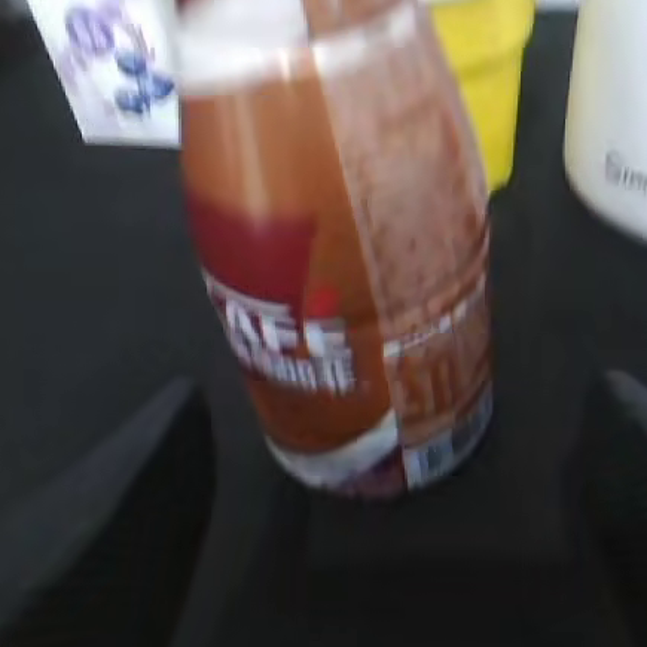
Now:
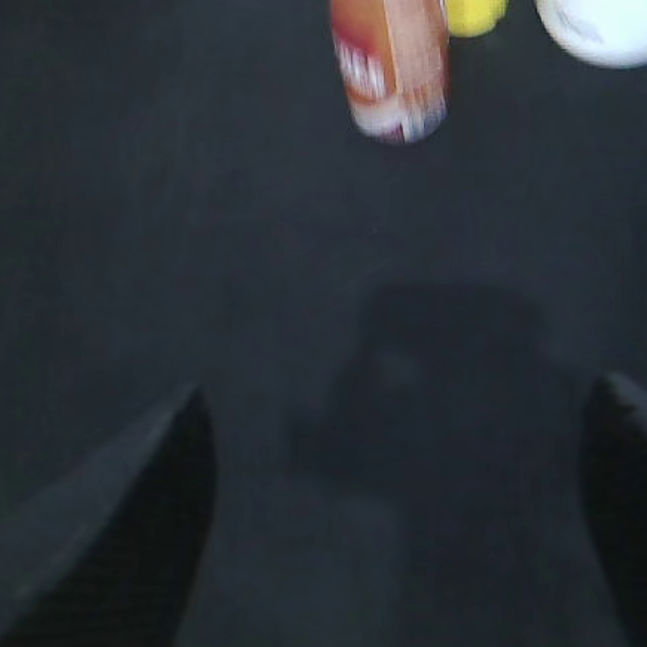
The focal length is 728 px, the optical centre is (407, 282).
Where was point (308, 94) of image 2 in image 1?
[134, 312]
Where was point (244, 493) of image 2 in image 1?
out of view
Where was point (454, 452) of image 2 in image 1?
out of view
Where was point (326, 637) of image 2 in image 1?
out of view
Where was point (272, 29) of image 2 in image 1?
[111, 211]
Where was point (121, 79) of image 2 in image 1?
out of view
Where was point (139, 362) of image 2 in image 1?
out of view
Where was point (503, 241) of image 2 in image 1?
out of view
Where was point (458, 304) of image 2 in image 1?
out of view
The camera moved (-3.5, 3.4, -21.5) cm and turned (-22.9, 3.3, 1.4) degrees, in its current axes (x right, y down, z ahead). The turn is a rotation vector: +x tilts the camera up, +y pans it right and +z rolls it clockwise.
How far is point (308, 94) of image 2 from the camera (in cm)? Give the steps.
In image 1: (134, 312)
Lens distortion: small
With the camera's turn undone = (134, 312) rotated by (22.9, -3.3, -1.4) degrees = (62, 14)
Parallax in x = 62 − 308 = -246 px
Pixels from centre = 62 − 407 = -345 px
Depth = (focal length × move right − pixels from centre × move ahead) / parallax = (728 × (-3.5) − (-345) × (-21.5)) / (-246) = (-2548 − 7417.5) / (-246) = -9965.5 / (-246) = 40.5 cm
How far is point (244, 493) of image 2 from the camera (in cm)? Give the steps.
In image 1: out of view, so can't triangulate
Depth by eye ≈ 33.0 cm
